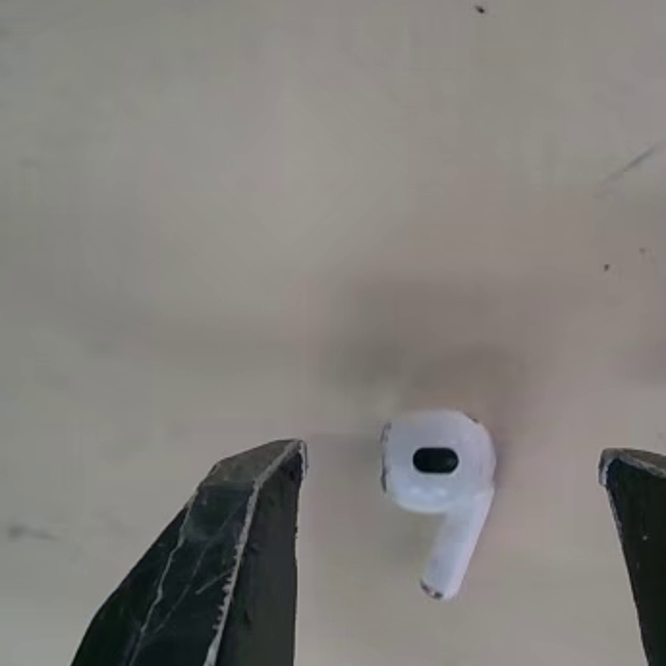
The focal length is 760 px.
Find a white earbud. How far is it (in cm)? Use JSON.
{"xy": [439, 460], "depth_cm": 10.7}
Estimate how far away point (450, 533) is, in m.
0.110
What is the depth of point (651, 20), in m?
0.094
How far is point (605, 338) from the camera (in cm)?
10.6
